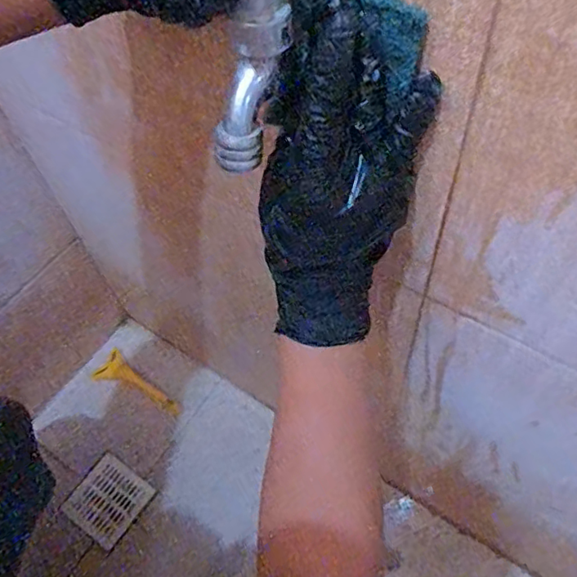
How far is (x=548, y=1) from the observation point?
205mm

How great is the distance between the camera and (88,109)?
2.080ft

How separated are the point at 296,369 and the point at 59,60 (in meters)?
0.493

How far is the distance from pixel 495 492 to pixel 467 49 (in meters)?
0.484

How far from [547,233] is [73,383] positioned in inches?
29.76

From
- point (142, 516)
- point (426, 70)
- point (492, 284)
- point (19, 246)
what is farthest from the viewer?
point (142, 516)

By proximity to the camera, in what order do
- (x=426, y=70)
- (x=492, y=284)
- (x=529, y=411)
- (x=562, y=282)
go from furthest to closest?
(x=529, y=411) > (x=492, y=284) > (x=562, y=282) > (x=426, y=70)

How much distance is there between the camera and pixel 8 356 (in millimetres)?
721

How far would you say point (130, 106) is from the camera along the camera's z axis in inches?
26.30

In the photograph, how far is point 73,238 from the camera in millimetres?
728

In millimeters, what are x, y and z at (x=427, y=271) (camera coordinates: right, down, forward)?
(92, -11, 366)

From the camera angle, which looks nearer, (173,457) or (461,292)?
(461,292)

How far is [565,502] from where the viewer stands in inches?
19.73

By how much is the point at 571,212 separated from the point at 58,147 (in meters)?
0.570

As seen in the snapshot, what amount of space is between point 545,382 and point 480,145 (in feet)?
0.632

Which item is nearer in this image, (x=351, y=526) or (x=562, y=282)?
(x=562, y=282)

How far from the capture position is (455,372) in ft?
1.431

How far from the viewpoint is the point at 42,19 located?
0.261m

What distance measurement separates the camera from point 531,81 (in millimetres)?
231

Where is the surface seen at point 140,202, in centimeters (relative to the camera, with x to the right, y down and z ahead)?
(-21.1, -12.3, 78.6)

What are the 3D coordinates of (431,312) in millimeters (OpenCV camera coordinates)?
(103, 17, 398)

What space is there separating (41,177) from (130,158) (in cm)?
12.3

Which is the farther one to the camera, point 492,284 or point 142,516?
point 142,516
